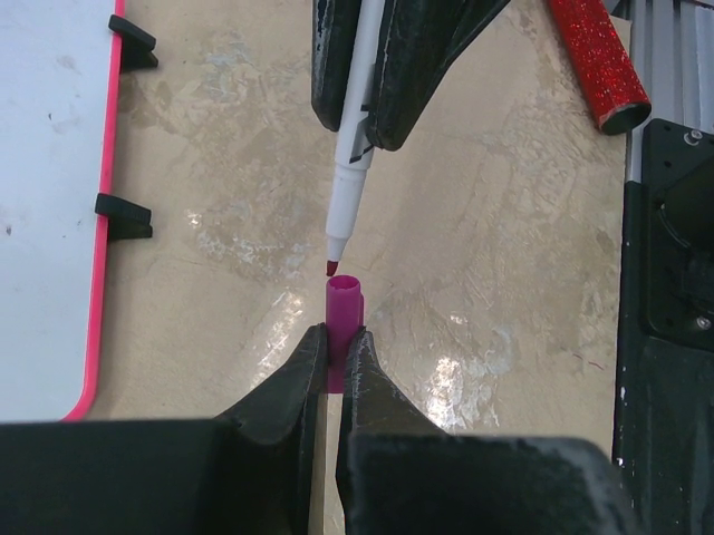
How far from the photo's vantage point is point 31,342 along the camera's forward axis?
8.38 inches

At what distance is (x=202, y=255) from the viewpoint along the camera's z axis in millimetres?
283

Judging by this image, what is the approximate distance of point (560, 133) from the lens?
1.219 feet

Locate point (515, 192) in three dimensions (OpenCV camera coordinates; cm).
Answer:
(11.9, -6.2, 33.9)

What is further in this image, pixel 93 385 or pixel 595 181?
pixel 595 181

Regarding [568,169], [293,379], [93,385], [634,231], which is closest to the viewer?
[293,379]

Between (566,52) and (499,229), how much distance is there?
222mm

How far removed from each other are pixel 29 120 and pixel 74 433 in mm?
294

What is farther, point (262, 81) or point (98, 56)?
point (262, 81)

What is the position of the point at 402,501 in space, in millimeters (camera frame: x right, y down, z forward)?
(3, 18, 34)

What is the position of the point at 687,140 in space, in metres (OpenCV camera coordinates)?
(0.279, -0.112, 0.370)

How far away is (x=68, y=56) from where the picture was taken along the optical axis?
28.1 centimetres

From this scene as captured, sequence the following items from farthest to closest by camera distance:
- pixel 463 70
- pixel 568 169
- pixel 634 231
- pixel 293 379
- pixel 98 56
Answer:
pixel 463 70 > pixel 568 169 > pixel 634 231 > pixel 98 56 > pixel 293 379

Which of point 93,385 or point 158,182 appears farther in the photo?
point 158,182

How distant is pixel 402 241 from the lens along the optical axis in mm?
308

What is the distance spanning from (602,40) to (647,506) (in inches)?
14.34

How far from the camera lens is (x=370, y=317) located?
11.12 inches

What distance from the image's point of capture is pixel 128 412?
24.0 centimetres

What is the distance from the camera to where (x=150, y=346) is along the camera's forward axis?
0.256 metres

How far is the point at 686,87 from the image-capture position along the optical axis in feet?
1.349

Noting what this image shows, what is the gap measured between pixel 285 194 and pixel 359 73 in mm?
217

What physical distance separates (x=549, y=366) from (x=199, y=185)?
26.8 cm

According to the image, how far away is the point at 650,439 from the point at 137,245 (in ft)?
1.146
